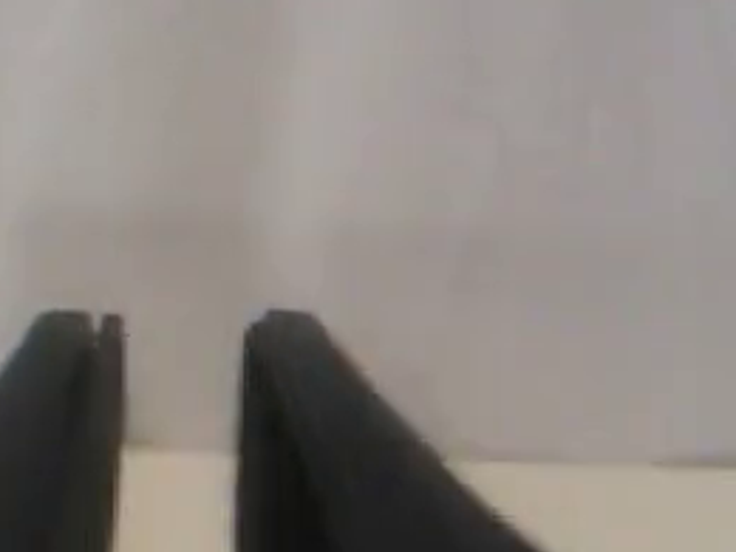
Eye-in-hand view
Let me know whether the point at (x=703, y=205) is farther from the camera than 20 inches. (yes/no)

Yes.

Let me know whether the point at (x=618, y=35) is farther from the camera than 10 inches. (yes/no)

Yes.

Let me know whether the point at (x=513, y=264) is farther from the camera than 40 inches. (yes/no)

No.

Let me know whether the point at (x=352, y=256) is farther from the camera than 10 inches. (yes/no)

Yes.

